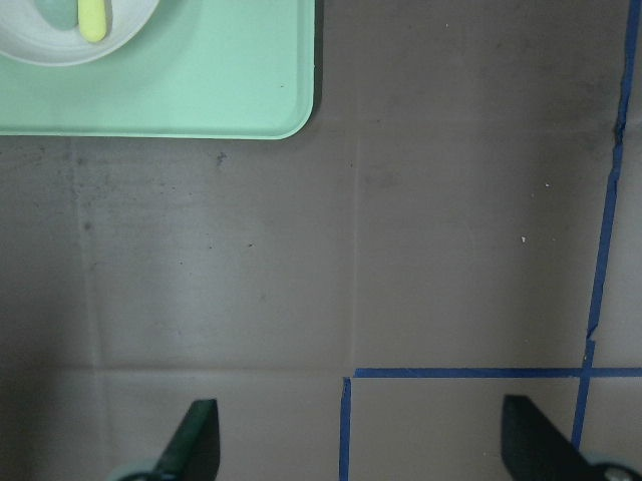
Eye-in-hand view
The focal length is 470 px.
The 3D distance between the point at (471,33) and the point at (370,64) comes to 8.9 centimeters.
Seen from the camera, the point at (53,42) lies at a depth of 39.3 centimeters.
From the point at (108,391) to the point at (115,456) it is 7.5 centimeters.
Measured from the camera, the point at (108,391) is 46.5 centimeters away.
